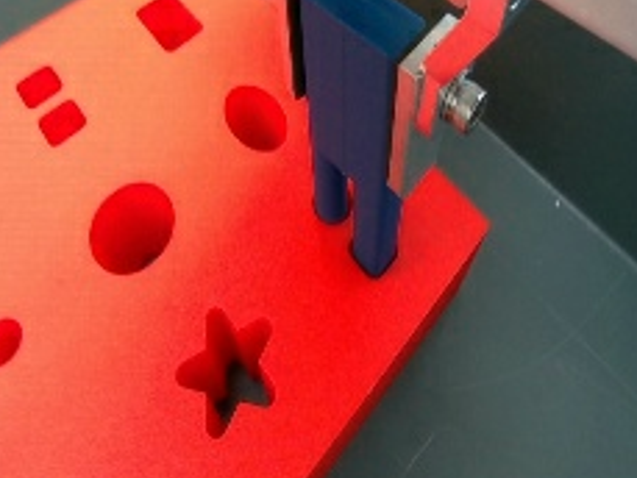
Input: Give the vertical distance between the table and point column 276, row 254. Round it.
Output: 5 cm
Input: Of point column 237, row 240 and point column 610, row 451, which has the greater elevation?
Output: point column 237, row 240
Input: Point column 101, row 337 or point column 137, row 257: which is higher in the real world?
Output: point column 101, row 337
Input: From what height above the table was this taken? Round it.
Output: 21 cm
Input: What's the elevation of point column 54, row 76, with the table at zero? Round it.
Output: 5 cm
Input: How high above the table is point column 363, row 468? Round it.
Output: 0 cm
